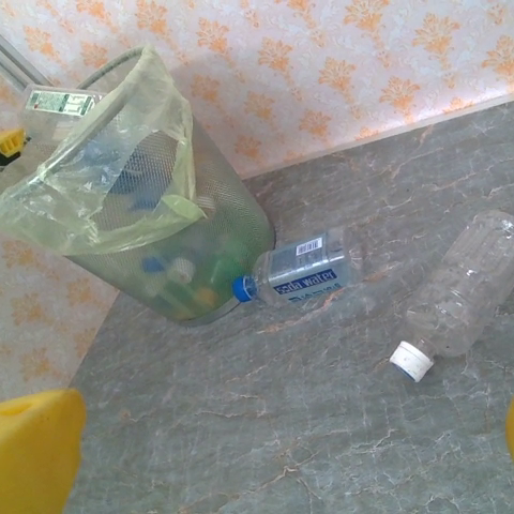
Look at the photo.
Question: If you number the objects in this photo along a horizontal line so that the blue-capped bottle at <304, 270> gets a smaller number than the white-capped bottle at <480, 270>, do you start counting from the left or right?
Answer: left

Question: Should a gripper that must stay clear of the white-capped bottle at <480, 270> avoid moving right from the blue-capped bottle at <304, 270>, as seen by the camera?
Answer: yes

